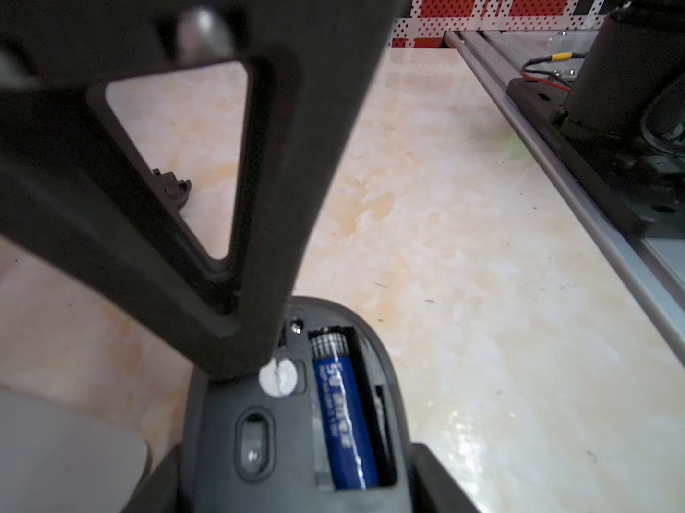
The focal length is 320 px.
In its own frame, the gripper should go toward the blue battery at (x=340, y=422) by one centimetre right and two centimetres up.
